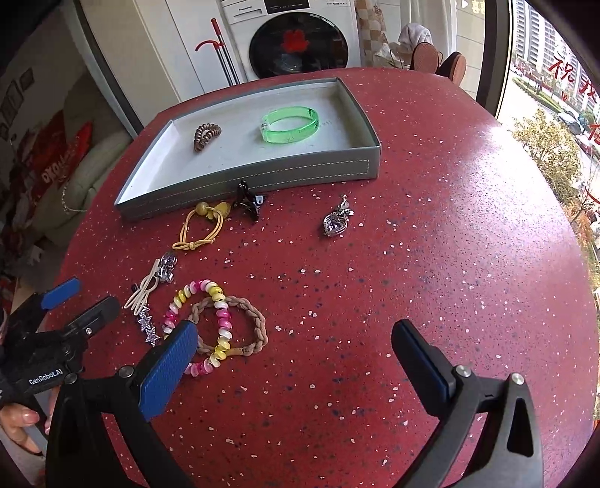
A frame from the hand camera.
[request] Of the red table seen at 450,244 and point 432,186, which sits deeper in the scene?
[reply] point 432,186
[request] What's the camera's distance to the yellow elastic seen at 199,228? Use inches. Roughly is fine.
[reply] 8 inches
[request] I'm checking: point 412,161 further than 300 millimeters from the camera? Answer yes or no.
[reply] no
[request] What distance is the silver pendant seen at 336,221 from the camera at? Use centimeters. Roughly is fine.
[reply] 17 centimeters
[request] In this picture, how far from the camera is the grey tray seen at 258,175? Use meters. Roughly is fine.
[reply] 0.19 meters
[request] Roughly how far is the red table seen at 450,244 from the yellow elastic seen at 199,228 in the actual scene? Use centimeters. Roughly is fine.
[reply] 22 centimeters
